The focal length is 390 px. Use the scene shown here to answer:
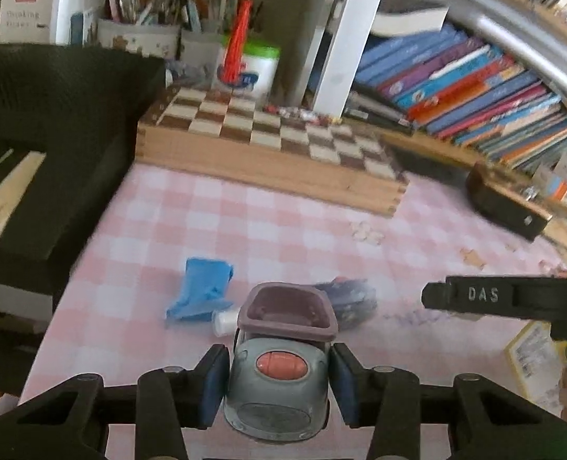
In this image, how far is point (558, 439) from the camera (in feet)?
0.179

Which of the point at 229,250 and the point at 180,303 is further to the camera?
the point at 229,250

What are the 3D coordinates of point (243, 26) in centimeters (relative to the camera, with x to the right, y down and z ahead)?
(-4.8, -25.5, 44.1)

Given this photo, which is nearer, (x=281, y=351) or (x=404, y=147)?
(x=281, y=351)

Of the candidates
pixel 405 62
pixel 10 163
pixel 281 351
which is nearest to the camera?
pixel 281 351

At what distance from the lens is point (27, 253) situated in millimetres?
237

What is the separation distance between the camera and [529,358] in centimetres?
26.9

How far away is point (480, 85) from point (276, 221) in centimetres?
44.6

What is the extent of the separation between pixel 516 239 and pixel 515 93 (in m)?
0.263

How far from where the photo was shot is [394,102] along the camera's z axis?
567 millimetres

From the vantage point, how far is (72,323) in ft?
0.705

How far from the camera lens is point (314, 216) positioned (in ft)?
1.255

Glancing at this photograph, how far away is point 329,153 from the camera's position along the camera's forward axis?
1.318 feet

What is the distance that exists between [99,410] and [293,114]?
1.401 feet

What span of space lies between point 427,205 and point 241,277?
295 millimetres

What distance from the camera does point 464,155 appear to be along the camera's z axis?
1.930ft

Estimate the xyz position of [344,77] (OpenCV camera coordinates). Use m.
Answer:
(0.078, -0.195, 0.471)

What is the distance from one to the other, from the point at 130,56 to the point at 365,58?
0.331m

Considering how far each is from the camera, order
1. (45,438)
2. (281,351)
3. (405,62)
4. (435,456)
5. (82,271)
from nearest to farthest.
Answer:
(45,438) → (281,351) → (435,456) → (82,271) → (405,62)

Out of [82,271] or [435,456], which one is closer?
[435,456]

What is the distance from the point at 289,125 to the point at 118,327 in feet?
0.973

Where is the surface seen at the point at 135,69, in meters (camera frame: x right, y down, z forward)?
(-0.178, -0.199, 0.429)

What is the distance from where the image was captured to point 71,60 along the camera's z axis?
1.370 ft
